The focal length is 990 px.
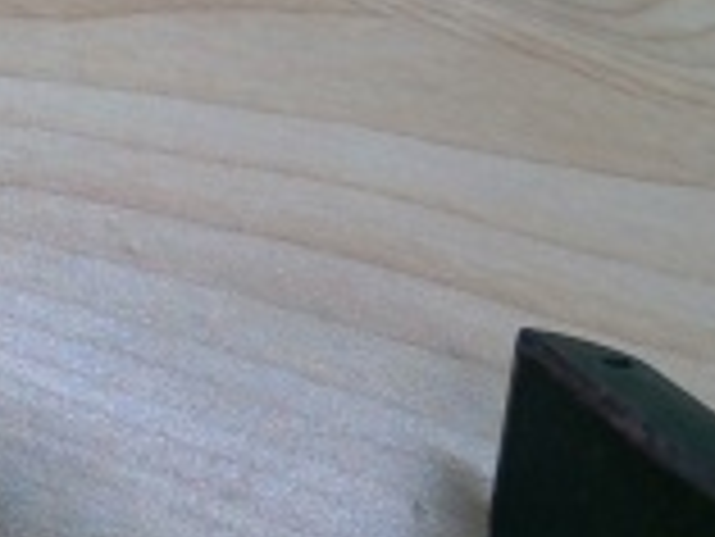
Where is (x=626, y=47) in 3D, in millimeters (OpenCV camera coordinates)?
(42, -35, 178)

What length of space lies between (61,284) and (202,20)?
0.057m

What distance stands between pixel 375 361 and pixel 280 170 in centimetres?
3.5

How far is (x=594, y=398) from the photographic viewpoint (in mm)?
91

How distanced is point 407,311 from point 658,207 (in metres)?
0.042

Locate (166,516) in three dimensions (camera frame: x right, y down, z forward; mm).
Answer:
(-25, 33, 126)

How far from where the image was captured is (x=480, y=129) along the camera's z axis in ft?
0.544

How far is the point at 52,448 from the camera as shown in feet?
0.420

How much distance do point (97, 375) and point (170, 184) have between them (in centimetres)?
3.4

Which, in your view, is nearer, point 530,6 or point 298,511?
point 298,511

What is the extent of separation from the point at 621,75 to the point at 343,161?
0.048 meters

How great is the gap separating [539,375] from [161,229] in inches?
2.68

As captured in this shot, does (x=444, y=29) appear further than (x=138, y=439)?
Yes

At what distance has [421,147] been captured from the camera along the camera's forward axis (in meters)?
0.163

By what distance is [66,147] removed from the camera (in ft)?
0.501

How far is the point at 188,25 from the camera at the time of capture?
0.171m

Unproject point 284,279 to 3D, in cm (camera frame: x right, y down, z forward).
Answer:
(-1.1, 0.2, 14.6)

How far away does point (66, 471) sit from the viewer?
0.127 m

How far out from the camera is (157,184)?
15.1cm

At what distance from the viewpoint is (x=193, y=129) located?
0.158m

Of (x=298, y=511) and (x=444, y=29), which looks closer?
(x=298, y=511)
